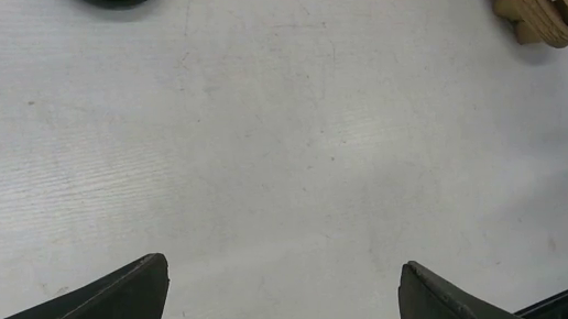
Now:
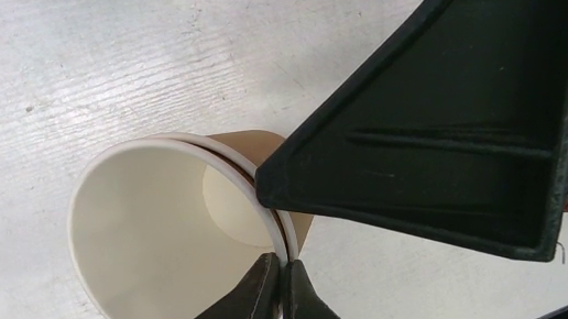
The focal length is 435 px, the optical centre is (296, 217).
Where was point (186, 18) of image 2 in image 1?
[176, 56]
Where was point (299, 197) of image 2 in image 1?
moved
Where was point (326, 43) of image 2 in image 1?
[282, 93]
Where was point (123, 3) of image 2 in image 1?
[128, 37]
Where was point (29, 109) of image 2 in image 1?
[31, 103]
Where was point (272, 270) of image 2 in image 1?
on the gripper
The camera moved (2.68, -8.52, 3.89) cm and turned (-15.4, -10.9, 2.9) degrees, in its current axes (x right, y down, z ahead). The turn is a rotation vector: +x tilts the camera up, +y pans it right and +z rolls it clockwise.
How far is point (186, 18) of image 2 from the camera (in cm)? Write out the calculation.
Match in image 1: (176, 56)
Lens distortion: small
With the camera's turn undone = (176, 56) rotated by (15.4, 10.9, -2.9) degrees = (239, -81)
Disparity in y = -81 - 18 = -99 px
Pixels from centre = -81 - 217 = -298 px
Depth = (focal length * move down - pixels from centre * move ahead) / disparity = (435 * (-8.52) - (-298) * 3.89) / (-99) = (-3706.2 - (-1159.22)) / (-99) = -2546.98 / (-99) = 25.7 cm
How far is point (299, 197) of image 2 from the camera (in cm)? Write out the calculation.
Match in image 1: it moved, so can't triangulate
Estimated depth ≈ 12.5 cm
